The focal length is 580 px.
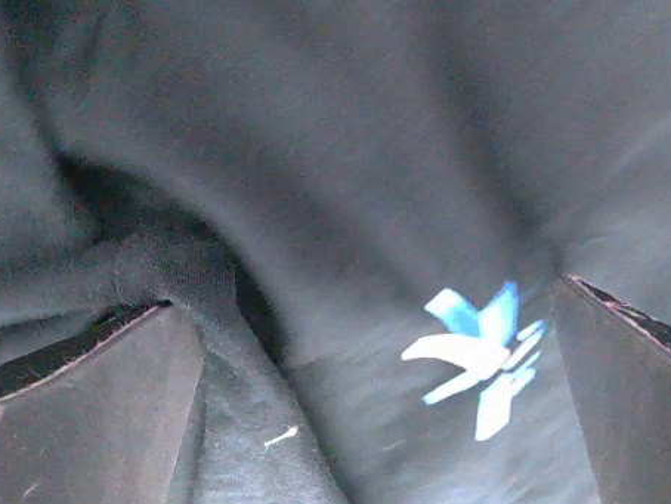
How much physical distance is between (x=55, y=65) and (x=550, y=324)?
0.139m

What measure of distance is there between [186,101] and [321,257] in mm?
46

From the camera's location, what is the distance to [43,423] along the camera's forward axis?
0.272ft

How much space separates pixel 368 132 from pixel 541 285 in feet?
0.228

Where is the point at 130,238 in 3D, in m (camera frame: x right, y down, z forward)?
(-0.044, -0.003, 0.130)

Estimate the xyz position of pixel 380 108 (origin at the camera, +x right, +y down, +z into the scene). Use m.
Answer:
(0.010, -0.030, 0.121)

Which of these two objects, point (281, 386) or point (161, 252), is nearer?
point (161, 252)

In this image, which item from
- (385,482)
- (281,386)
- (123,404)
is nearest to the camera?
(123,404)

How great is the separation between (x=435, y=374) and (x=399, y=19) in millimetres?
105

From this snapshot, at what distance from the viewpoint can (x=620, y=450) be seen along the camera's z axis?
10.5 centimetres

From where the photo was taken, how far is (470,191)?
136mm

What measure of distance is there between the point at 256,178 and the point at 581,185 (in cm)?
7.9

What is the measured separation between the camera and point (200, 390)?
0.162 m

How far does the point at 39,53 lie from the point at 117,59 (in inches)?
0.55

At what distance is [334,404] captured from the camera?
17.6 cm

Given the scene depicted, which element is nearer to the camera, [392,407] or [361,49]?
[361,49]

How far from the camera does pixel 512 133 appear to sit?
129 mm

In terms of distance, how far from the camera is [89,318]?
137mm

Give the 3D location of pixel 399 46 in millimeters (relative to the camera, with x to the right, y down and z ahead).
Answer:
(13, -42, 115)

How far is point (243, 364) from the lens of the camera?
0.151 meters

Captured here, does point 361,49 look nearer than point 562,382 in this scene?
Yes

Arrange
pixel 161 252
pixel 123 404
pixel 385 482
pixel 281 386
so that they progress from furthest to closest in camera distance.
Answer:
pixel 385 482, pixel 281 386, pixel 161 252, pixel 123 404

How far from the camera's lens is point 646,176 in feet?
0.457
